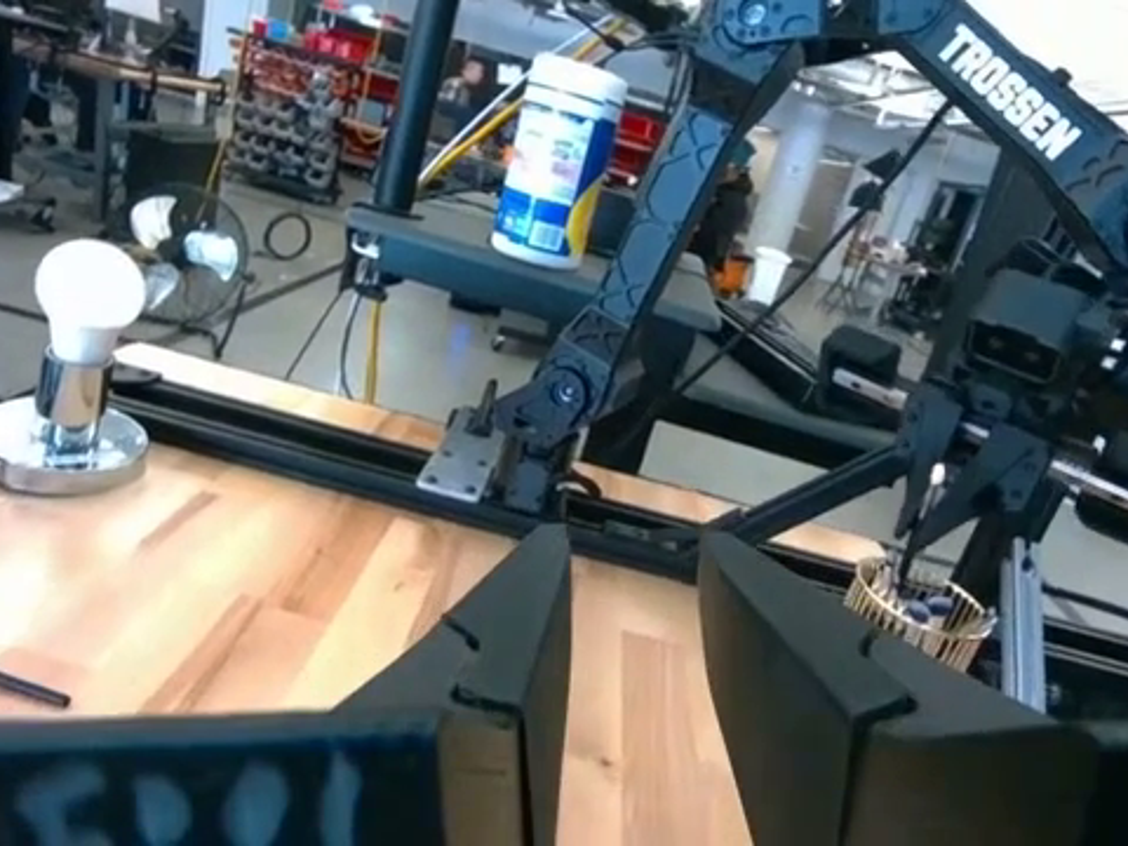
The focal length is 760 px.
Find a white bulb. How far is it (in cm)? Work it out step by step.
Pixel: (90, 283)
Edge pixels: (90, 240), (90, 363)
Apparent span = 363 - 240 = 123 px
Actual span: about 7.6 cm
Distance from the camera = focal length * actual span / apparent span = 760 * 7.6 / 123 = 47.0 cm
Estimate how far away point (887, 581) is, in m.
0.44
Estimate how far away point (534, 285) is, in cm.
84.6
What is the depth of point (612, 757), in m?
0.40
